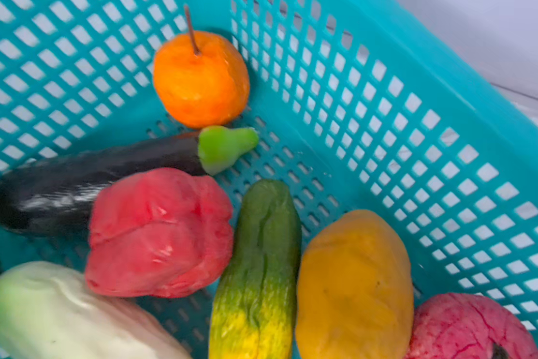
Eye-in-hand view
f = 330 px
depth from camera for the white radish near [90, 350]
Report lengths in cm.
15.4 centimetres.
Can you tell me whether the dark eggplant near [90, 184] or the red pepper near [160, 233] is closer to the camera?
The red pepper.
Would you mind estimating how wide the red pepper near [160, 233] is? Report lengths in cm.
7.0 centimetres.
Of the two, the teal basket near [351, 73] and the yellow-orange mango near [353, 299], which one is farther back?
The teal basket.
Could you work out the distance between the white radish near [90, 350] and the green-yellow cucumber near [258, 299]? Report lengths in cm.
8.3 centimetres.
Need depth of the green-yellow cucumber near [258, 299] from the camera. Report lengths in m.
0.151 metres.
